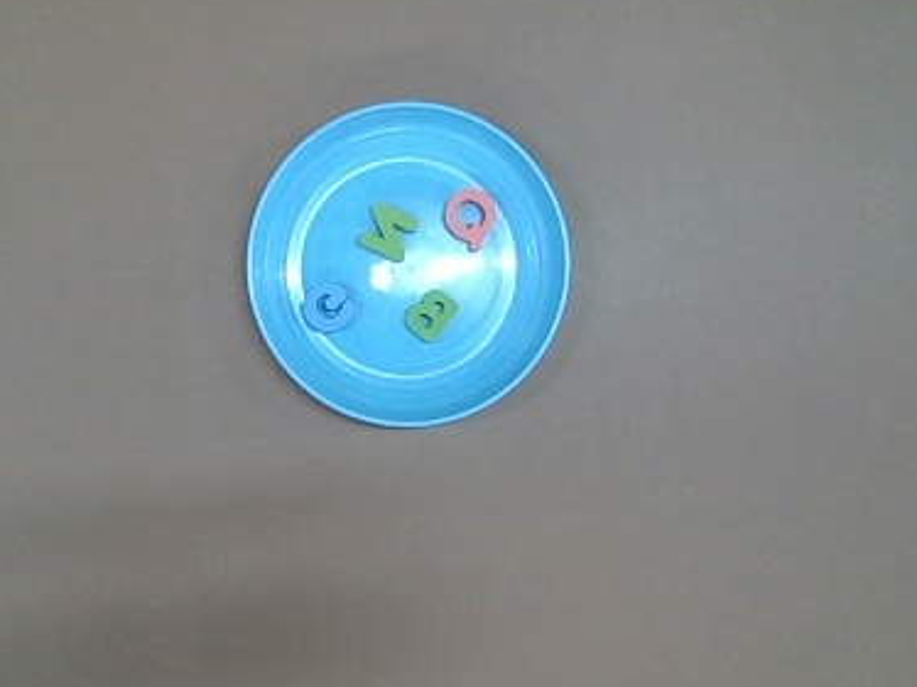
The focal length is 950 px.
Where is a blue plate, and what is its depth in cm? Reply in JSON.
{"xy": [410, 246], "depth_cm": 59.9}
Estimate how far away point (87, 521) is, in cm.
62.1
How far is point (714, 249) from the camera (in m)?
0.602
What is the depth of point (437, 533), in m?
0.617
